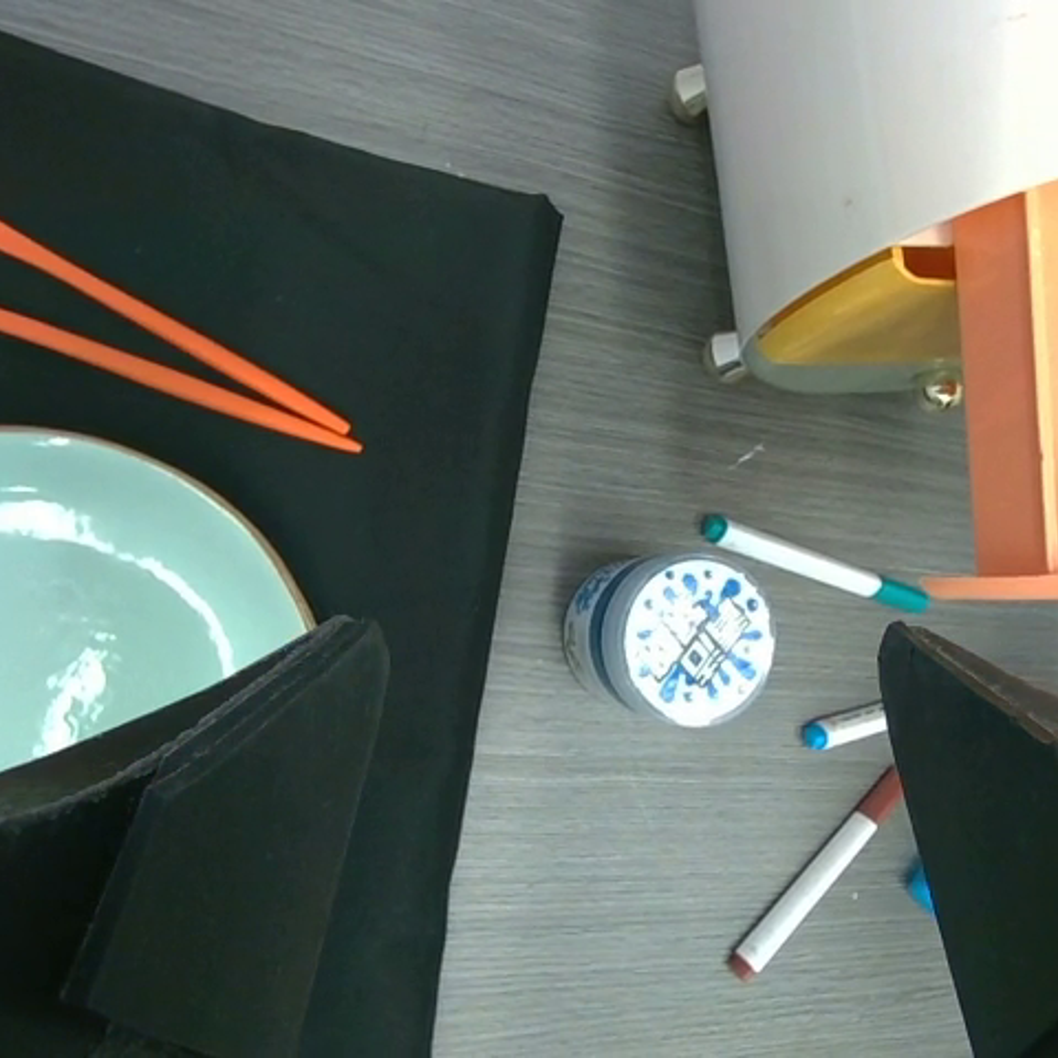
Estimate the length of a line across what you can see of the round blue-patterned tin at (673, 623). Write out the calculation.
Physical span ≈ 5.8 cm
Edge pixels: (643, 710), (698, 556)
Span in pixels = √((698 - 643)² + (710 - 556)²) = 164 px
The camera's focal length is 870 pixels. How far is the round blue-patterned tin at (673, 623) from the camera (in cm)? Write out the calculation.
Depth = focal length × physical span / span in pixels = 870 × 5.8 / 164 = 30.8 cm
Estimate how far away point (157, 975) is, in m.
0.080
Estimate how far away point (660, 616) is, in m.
0.310
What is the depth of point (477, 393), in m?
0.352
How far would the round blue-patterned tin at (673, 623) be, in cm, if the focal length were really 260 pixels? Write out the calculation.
Depth = focal length × physical span / span in pixels = 260 × 5.8 / 164 = 9.2 cm
